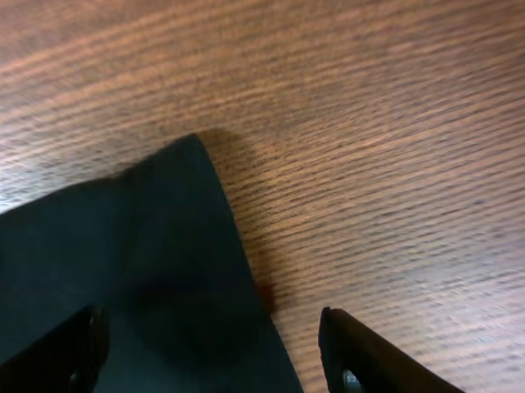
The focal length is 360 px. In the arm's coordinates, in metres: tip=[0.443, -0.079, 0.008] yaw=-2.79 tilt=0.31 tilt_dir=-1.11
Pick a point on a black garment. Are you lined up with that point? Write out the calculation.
Black garment: at (124, 244)
Where the gripper would land: (215, 300)
Gap right in the picture ~ -0.028 m
Gap up in the picture ~ 0.018 m
Picture right, in the arm's axes = (cos(yaw), sin(yaw)) = (cos(-2.79), sin(-2.79)) = (-0.939, -0.344)
Picture up, in the arm's axes = (-sin(yaw), cos(yaw)) = (0.344, -0.939)
Move = gap right * picture right + gap up * picture up = -0.028 * (-0.939, -0.344) + 0.018 * (0.344, -0.939) = (0.032, -0.007) m
Target = tip + move = (0.443, -0.079) + (0.032, -0.007) = (0.475, -0.086) m
Distance to move = sqrt(0.032**2 + (-0.007)**2) = 0.033 m
Lined up (within 0.02 m)? 0.033 >= 0.02, so no
